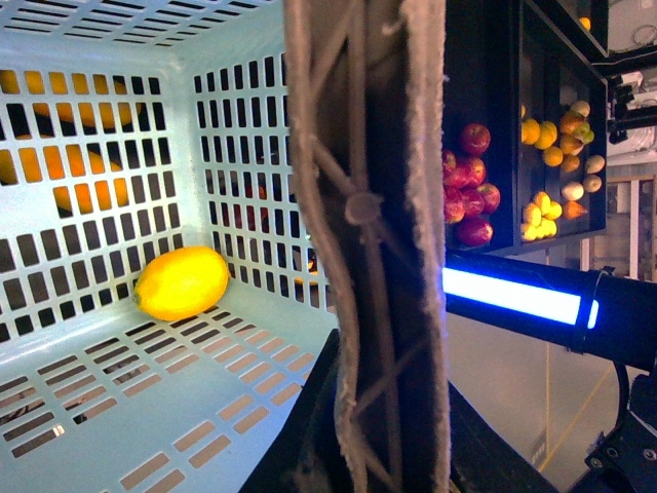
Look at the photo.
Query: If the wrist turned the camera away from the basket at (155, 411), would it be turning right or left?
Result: Right.
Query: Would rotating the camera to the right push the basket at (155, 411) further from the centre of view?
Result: Yes.
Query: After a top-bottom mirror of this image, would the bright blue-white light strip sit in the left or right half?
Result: Right.
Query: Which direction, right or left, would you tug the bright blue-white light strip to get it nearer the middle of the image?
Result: Left.
